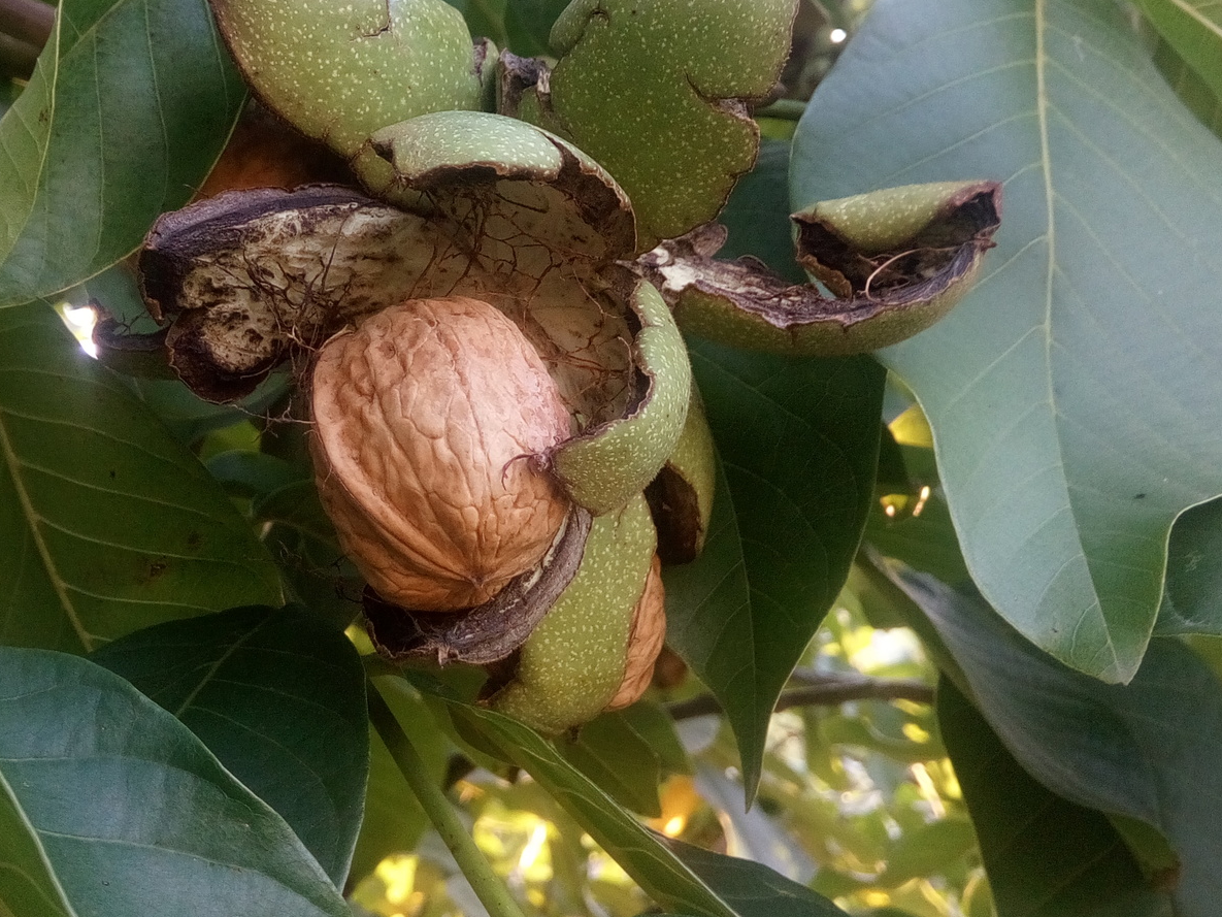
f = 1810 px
<question>Set the gripper width for the wrinkled nut shell at pixel [437, 451]: how wide is it? Give it in millimetres. Return JSON.</question>
<answer>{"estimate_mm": 31}</answer>
<question>What's the range from the camera to the wrinkled nut shell at pixel [437, 451]? Give it in millimetres. Return JSON.</question>
<answer>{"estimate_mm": 214}</answer>
<question>What's the as-the-crow-flies distance from the wrinkled nut shell at pixel [437, 451] to the green leaf at pixel [98, 838]? Give it in millimetres. Return JSON.</question>
<answer>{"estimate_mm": 62}</answer>
